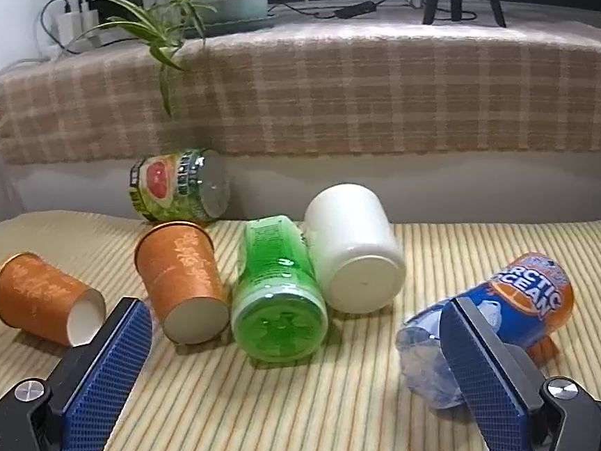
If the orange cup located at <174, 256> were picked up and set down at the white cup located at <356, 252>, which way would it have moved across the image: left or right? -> Right
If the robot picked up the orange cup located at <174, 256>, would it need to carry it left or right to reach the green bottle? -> Right
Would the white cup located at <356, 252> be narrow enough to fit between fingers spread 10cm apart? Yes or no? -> Yes
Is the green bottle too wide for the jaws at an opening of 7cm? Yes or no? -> No
